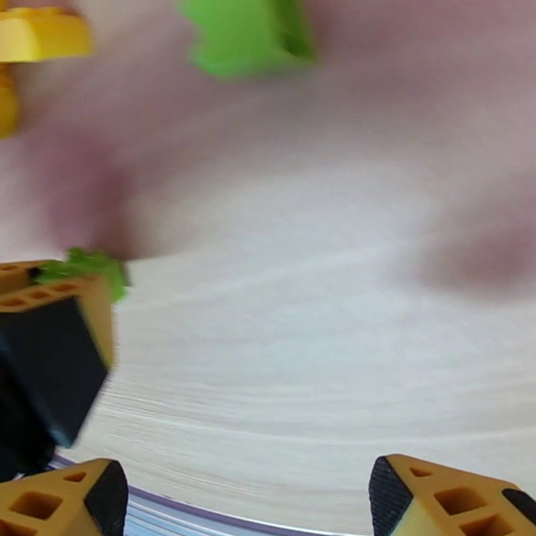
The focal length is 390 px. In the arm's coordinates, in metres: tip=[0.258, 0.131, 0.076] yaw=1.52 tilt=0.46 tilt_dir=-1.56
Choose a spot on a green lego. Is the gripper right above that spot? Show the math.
Green lego: pixel (249, 36)
Going straight down, the gripper lands at: (330, 339)
Gap right in the picture ~ -0.017 m
Gap up in the picture ~ 0.101 m
Picture right, in the arm's axes = (cos(yaw), sin(yaw)) = (cos(1.52), sin(1.52)) = (0.051, 0.999)
Picture up, in the arm's axes = (-sin(yaw), cos(yaw)) = (-0.999, 0.051)
Move = gap right * picture right + gap up * picture up = -0.017 * (0.051, 0.999) + 0.101 * (-0.999, 0.051) = (-0.102, -0.012) m
Goal = tip + move = (0.258, 0.131) + (-0.102, -0.012) = (0.156, 0.119) m
Length of the move = sqrt((-0.102)**2 + (-0.012)**2) = 0.103 m
Lined up (within 0.02 m)? 0.103 >= 0.02, so no
